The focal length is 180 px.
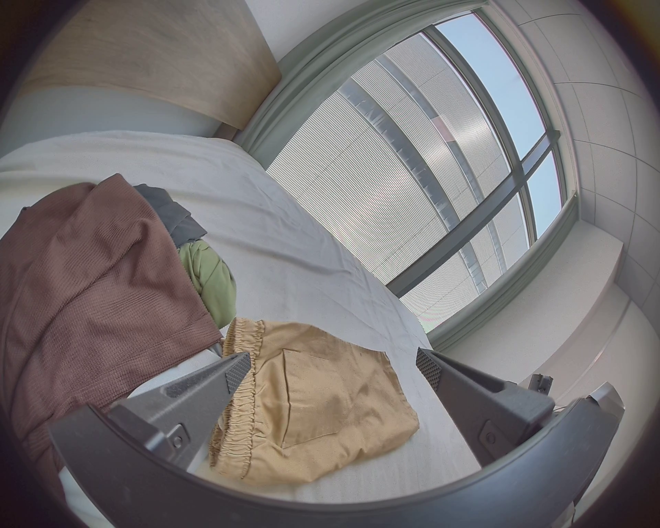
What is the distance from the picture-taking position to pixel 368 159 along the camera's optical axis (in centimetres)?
103.3

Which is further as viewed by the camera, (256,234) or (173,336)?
(256,234)

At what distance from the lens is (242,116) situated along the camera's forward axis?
0.700 metres

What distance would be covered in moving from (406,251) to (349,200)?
632 millimetres

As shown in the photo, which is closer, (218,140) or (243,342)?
(243,342)

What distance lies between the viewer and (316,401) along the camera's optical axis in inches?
7.85

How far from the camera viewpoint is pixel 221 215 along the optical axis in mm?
367

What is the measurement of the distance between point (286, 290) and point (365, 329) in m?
0.304

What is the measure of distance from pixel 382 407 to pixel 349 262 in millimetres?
726

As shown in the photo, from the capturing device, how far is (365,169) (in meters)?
1.063

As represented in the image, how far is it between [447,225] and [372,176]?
76.7cm

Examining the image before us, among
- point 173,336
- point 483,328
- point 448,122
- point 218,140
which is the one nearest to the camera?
point 173,336

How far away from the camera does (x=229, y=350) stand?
0.150 meters

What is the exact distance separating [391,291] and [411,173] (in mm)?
937

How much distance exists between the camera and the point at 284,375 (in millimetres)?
186

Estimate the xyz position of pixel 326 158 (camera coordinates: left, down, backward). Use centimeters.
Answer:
(1.7, -66.7, -101.9)

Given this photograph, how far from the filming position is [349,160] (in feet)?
3.387

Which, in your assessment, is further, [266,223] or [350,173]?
[350,173]

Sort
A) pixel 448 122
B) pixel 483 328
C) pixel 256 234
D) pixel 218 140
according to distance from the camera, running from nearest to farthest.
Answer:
pixel 256 234, pixel 218 140, pixel 448 122, pixel 483 328

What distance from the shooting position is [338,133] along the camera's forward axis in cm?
95.3

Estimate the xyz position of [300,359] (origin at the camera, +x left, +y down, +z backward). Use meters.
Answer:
(0.040, 0.132, -0.227)

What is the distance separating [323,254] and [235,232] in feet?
1.310

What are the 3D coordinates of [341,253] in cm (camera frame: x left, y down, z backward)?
(-6.8, -6.4, -99.0)
